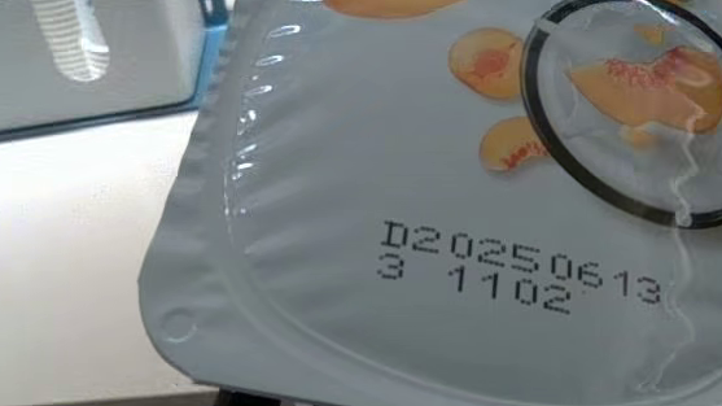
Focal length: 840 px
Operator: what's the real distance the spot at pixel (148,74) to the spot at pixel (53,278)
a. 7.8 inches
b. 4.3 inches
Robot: a
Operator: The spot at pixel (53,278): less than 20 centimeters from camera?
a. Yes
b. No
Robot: b
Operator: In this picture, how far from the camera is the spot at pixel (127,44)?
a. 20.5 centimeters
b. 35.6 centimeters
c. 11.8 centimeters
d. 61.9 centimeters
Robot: d
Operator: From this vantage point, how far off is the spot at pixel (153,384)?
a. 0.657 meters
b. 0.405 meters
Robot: b
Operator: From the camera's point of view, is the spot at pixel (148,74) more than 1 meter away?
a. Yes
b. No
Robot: b
